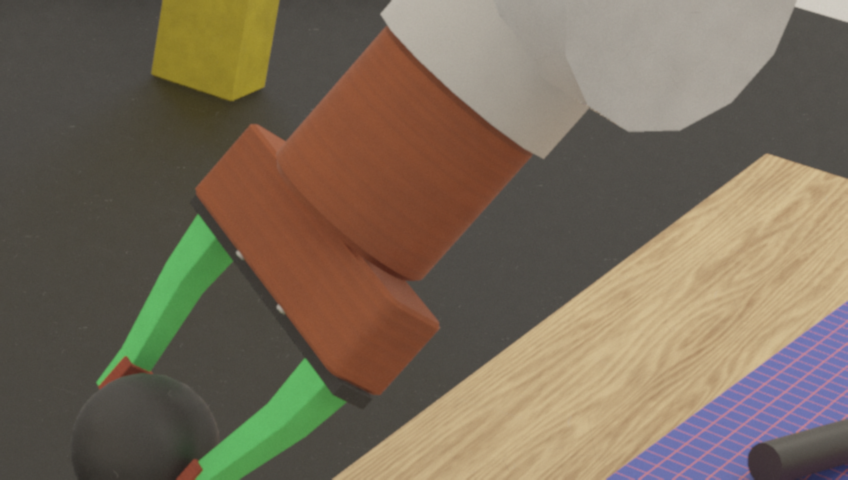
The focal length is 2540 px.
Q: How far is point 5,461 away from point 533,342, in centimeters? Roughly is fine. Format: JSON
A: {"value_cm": 176}
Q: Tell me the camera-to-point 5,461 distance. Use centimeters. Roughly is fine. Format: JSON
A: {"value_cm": 320}
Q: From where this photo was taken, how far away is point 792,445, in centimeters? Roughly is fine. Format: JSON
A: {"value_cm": 142}
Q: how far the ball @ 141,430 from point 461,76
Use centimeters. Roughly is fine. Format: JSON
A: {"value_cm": 18}
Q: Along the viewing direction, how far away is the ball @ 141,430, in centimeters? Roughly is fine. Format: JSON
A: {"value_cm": 94}
